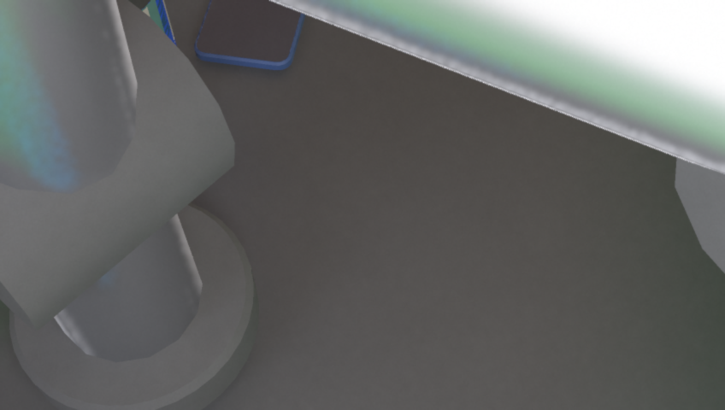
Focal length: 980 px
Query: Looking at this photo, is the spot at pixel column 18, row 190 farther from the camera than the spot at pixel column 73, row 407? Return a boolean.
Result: False
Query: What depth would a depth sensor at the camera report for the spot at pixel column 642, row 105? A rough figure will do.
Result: Relative to the camera, the spot at pixel column 642, row 105 sits at a depth of 23 cm.
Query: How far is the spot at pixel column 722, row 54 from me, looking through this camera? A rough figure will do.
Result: From the viewpoint of this photo, the spot at pixel column 722, row 54 is 22 cm away.
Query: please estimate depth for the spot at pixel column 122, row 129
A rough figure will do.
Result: The camera sees the spot at pixel column 122, row 129 at a depth of 38 cm.
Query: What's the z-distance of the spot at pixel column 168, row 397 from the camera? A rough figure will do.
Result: Looking through the camera, the spot at pixel column 168, row 397 is about 52 cm away.
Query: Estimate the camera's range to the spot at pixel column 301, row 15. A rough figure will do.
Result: The camera's distance to the spot at pixel column 301, row 15 comes out to 69 cm.
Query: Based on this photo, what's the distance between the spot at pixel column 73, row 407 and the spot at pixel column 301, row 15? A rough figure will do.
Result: The spot at pixel column 73, row 407 and the spot at pixel column 301, row 15 sit about 32 cm from each other.
